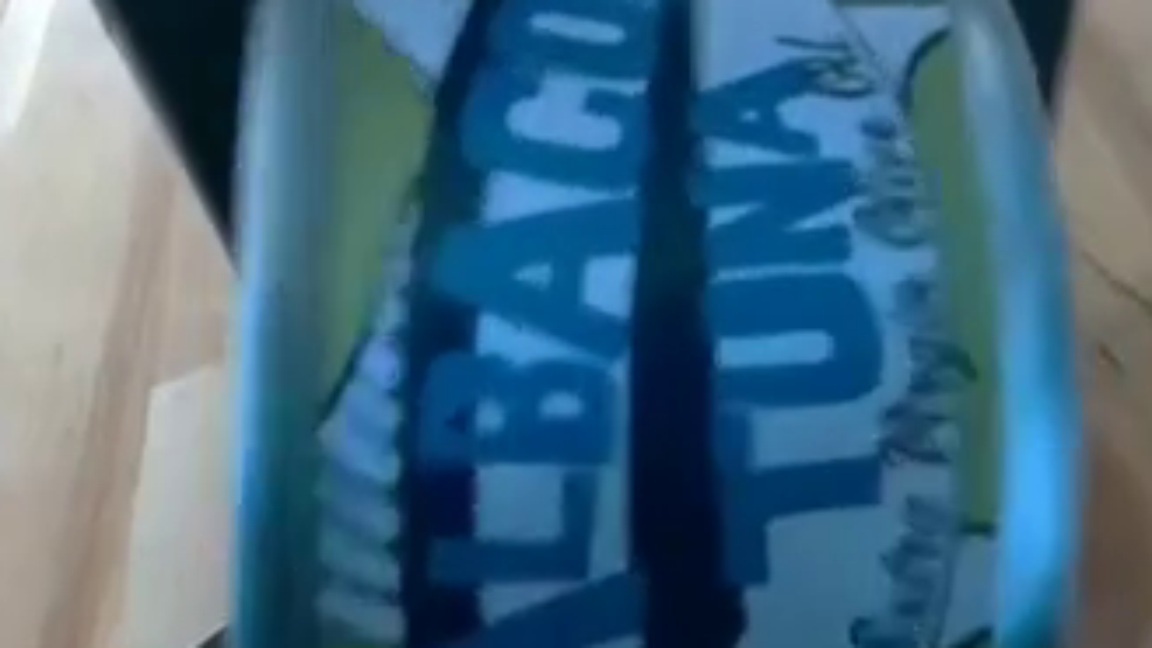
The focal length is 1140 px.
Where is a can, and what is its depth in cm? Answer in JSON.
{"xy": [663, 401], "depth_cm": 5.4}
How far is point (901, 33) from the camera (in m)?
0.06
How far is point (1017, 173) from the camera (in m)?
0.06
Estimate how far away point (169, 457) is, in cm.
16.7
